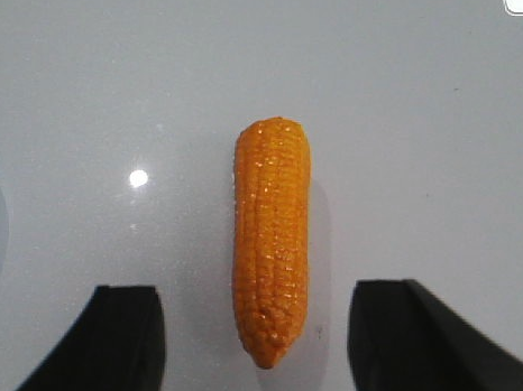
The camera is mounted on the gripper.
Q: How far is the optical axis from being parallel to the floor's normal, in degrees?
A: 28 deg
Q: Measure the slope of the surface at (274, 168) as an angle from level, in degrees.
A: 5 deg
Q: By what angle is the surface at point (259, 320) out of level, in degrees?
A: 25 deg
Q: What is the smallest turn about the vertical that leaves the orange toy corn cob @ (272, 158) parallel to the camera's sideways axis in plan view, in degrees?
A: 90 deg
